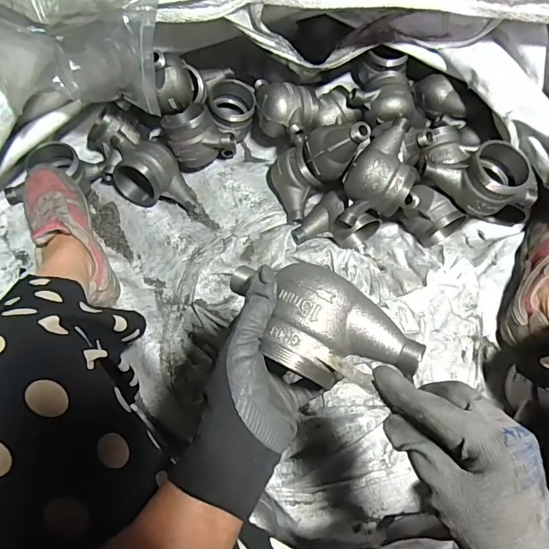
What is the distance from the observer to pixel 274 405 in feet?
1.014

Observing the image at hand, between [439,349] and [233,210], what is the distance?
1.291ft

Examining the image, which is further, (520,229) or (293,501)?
(520,229)

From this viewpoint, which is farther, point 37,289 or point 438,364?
point 438,364

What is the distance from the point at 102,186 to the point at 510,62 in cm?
68.6

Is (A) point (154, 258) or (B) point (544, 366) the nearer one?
(B) point (544, 366)

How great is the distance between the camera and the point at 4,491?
26.5 cm

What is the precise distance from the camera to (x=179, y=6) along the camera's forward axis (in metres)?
0.604

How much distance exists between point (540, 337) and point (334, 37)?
61.2 centimetres

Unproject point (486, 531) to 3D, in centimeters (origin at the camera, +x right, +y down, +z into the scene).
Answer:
(11.9, 14.4, 25.2)

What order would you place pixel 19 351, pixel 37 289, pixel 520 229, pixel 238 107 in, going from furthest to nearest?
pixel 238 107, pixel 520 229, pixel 37 289, pixel 19 351

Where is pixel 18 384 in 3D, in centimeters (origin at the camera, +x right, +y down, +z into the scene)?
(-15.9, 6.8, 27.9)

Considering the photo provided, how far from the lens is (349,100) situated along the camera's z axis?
0.741 m

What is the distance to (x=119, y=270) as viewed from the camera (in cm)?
73.9

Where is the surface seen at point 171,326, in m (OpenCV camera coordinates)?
(-0.158, 0.079, 0.685)

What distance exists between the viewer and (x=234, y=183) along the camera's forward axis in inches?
30.36

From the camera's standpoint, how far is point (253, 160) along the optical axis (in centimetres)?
80.5

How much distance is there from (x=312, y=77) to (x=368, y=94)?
0.426 ft

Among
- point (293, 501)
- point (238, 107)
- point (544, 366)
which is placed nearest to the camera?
point (544, 366)

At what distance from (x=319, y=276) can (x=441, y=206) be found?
397 mm

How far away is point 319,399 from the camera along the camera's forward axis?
1.999 ft

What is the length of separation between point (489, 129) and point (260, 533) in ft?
2.195

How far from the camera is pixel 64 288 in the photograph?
0.472m
